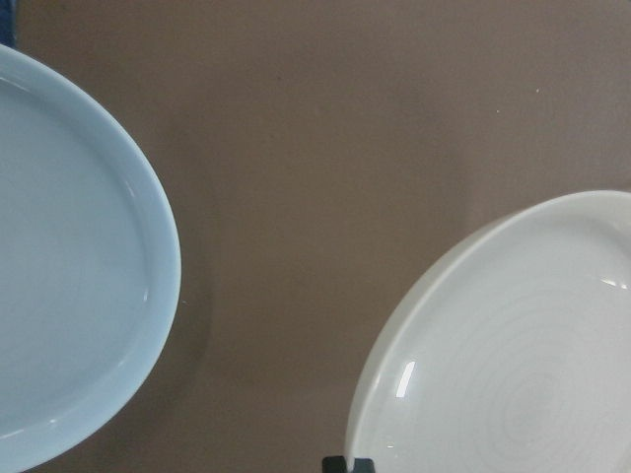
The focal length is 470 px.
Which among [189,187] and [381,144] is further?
[381,144]

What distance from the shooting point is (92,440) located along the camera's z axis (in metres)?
0.231

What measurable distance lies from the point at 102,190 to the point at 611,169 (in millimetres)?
321

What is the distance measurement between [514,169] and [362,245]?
0.367 ft

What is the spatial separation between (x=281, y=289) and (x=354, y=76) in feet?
0.390

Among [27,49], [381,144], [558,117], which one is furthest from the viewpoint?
[558,117]

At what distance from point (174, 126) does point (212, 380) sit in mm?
132

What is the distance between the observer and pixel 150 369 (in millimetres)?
215

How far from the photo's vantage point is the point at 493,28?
0.265 meters

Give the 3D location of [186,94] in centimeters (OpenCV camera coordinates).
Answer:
(-5.9, -7.0, 21.6)

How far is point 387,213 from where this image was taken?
265mm

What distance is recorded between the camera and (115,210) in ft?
0.678

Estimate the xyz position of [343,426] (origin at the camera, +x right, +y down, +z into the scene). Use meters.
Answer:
(0.018, 0.110, 0.283)

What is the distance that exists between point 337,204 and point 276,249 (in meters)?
0.042

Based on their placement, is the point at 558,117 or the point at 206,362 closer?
the point at 206,362

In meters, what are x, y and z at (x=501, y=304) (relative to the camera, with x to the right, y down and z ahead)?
(0.068, 0.022, 0.169)

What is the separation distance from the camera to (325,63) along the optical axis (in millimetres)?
235

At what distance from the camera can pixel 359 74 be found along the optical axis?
0.796 feet

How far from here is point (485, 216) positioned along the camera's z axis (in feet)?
0.951

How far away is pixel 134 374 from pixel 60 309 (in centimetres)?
4.4

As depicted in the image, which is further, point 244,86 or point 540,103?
point 540,103

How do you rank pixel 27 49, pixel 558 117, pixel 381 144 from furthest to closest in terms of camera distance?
pixel 558 117 → pixel 381 144 → pixel 27 49

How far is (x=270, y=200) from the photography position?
0.787 feet
